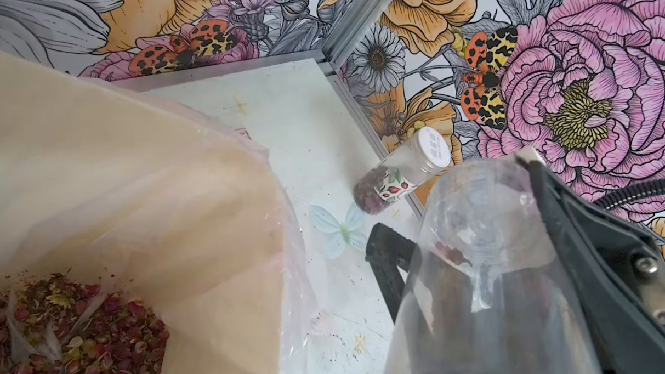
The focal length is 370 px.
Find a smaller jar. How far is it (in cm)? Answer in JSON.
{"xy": [421, 158], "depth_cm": 52.2}
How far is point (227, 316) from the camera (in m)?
0.21
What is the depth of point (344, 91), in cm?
76.4
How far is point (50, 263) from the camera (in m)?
0.29
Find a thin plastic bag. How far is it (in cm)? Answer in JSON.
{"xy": [33, 176], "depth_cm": 21.0}
